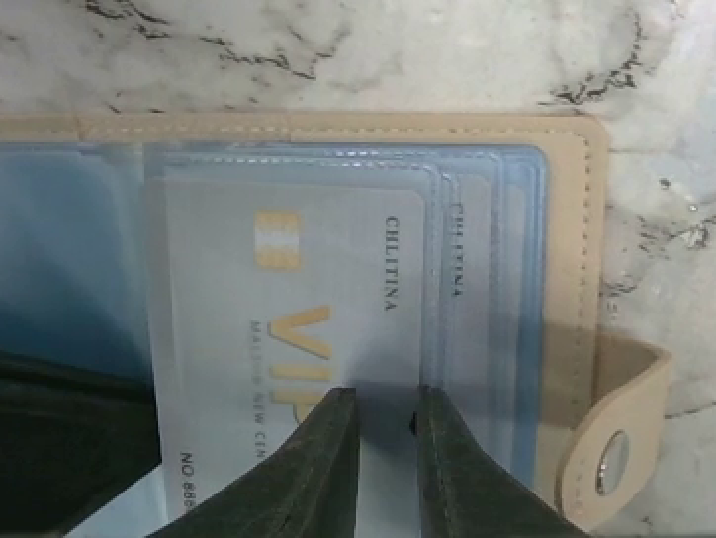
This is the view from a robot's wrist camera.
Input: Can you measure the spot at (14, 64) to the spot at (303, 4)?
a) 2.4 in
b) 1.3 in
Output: a
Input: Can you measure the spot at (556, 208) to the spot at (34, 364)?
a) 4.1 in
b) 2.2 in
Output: a
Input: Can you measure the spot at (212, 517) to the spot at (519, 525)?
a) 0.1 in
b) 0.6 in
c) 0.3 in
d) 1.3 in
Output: d
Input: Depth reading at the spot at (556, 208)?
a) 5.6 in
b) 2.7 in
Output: a
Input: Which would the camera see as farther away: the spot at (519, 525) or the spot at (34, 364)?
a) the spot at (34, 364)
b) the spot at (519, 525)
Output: a
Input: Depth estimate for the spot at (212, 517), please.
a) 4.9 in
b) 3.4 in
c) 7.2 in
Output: b
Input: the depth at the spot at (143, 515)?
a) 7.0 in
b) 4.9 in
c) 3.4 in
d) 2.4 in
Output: a
